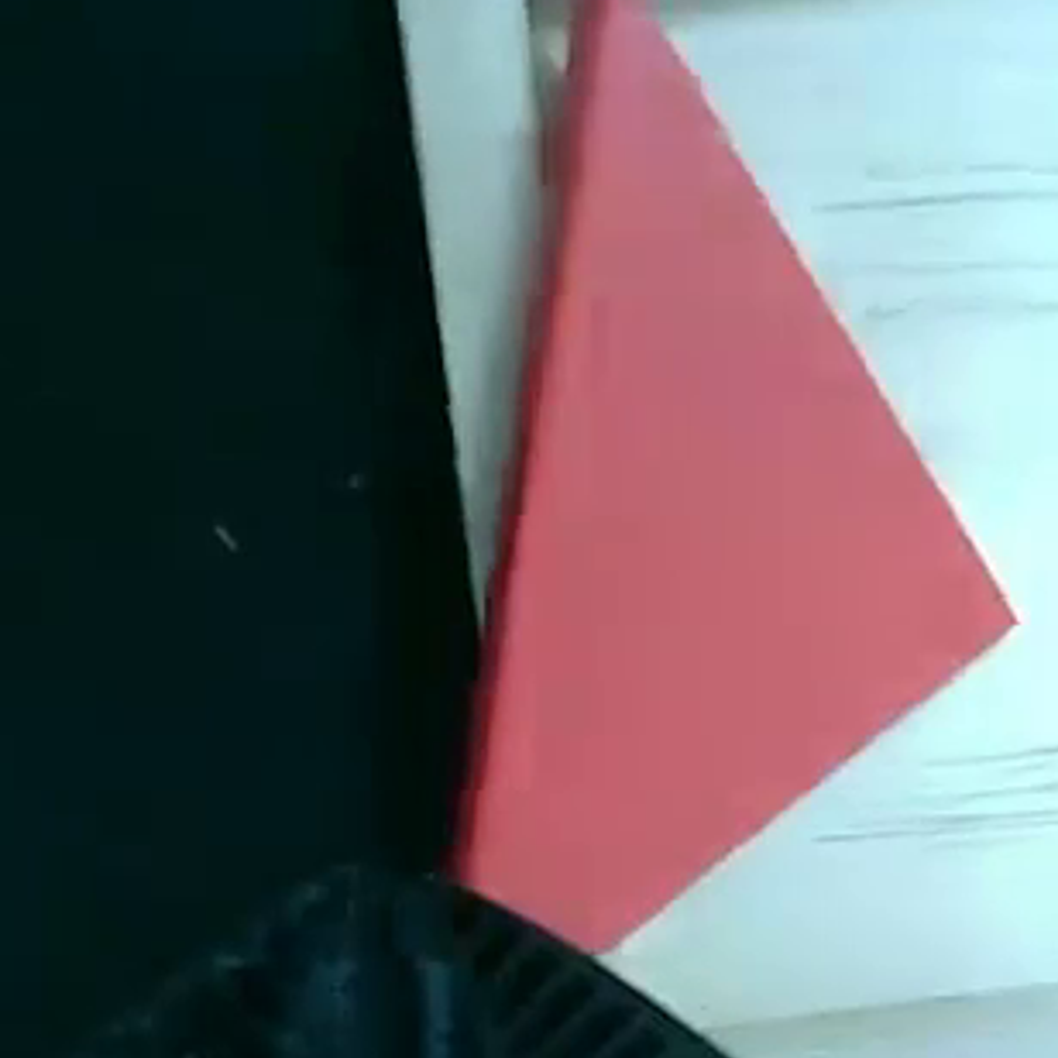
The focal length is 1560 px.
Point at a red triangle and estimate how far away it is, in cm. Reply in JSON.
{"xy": [709, 499], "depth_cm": 14.2}
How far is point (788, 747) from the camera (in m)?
0.150
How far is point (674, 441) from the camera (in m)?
0.140
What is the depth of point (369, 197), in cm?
13.7
